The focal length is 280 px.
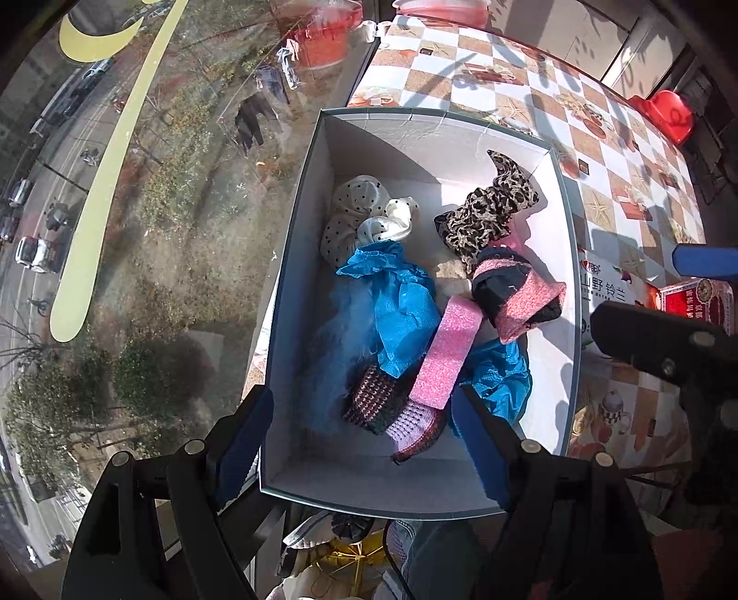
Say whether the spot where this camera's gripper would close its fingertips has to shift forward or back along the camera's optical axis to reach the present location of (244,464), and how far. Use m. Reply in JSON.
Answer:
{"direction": "back", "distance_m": 0.055}

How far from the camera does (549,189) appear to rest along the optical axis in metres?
0.19

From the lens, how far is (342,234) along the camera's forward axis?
24.3cm

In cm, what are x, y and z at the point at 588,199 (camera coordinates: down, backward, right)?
(-15.3, -26.1, 30.0)

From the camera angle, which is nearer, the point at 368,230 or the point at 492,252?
the point at 492,252

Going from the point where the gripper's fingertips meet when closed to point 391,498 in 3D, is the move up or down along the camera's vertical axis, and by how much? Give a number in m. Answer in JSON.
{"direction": "down", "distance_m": 0.088}

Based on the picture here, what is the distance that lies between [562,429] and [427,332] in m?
0.12

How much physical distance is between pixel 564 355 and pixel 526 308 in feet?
0.15

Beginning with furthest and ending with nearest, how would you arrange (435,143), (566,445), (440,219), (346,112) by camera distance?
(440,219), (435,143), (346,112), (566,445)

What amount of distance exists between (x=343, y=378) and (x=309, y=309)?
6.5 cm

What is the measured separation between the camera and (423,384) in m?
0.18

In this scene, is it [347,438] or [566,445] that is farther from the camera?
[347,438]

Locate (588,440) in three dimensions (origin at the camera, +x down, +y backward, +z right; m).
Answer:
(0.142, -0.221, 0.257)

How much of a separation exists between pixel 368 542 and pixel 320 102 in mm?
1644

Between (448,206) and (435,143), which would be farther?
(448,206)

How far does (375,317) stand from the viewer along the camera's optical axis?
20.4 centimetres

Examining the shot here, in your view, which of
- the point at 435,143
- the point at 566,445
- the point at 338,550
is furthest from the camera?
the point at 338,550

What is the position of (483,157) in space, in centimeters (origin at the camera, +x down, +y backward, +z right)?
(-14.7, -21.7, 11.3)

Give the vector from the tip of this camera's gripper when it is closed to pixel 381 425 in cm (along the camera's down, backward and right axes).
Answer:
(4.5, -6.3, 1.4)

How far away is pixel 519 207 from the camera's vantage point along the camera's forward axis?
0.655 ft

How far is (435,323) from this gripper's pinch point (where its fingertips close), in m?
0.07

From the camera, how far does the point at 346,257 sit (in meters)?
0.24

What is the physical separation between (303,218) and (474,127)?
16.2 cm

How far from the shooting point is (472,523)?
0.957ft

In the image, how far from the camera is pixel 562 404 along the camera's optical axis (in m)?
0.15

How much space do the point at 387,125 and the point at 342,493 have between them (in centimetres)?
28.4

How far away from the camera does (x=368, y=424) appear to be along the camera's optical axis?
0.655 feet
